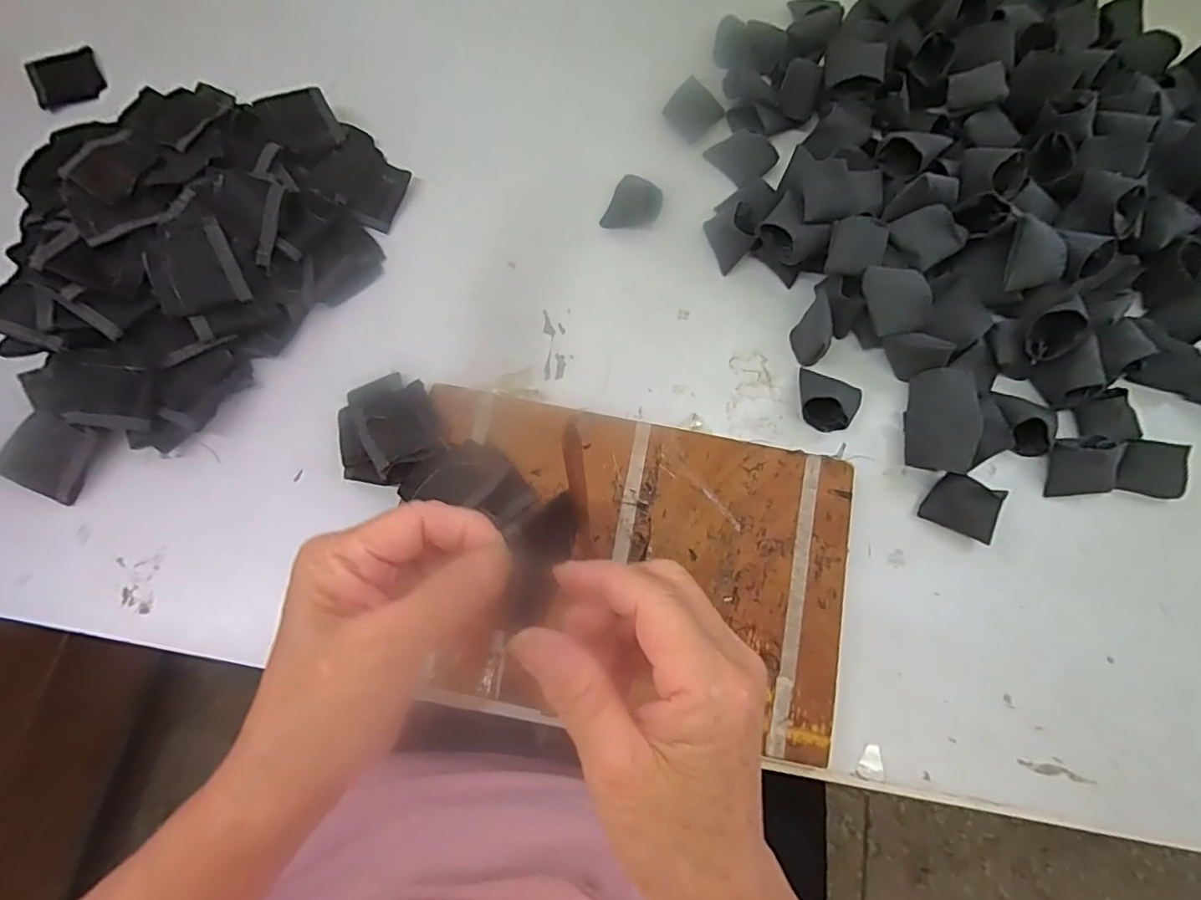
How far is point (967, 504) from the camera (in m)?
0.353
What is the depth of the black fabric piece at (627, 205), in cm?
41.5
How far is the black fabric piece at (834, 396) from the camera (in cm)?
37.4
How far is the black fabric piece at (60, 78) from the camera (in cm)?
44.9
